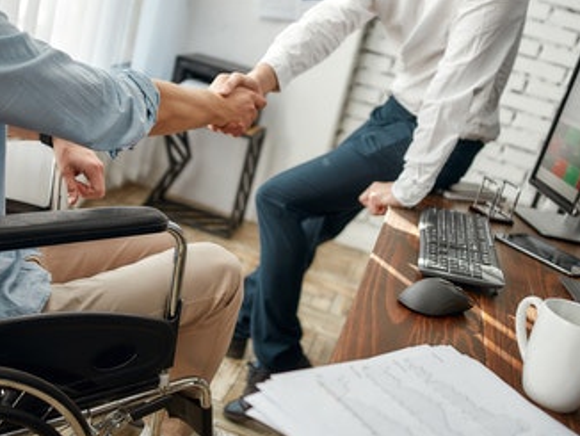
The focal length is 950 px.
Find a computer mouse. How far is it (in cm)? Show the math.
Position in the image: (435, 298)
Opposite edges: (397, 296), (472, 301)
Apparent size = √((472 − 397)² + (301 − 296)²) = 75 px
Actual size ≈ 8.6 cm
Distance from the camera = focal length × actual size ÷ apparent size = 950 × 8.6 ÷ 75 = 108.9 cm
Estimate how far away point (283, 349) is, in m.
1.79
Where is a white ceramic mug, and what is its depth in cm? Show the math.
Position in the image: (563, 351)
Opposite edges: (559, 410), (566, 299)
Apparent size = √((566 − 559)² + (410 − 299)²) = 111 px
Actual size ≈ 10.9 cm
Distance from the camera = focal length × actual size ÷ apparent size = 950 × 10.9 ÷ 111 = 93.3 cm
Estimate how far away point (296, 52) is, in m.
1.77
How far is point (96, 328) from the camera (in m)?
1.05
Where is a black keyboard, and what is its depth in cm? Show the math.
Position in the image: (458, 248)
Opposite edges: (418, 218), (504, 283)
Apparent size = √((504 − 418)² + (283 − 218)²) = 108 px
Actual size ≈ 14.5 cm
Distance from the camera = focal length × actual size ÷ apparent size = 950 × 14.5 ÷ 108 = 127.5 cm
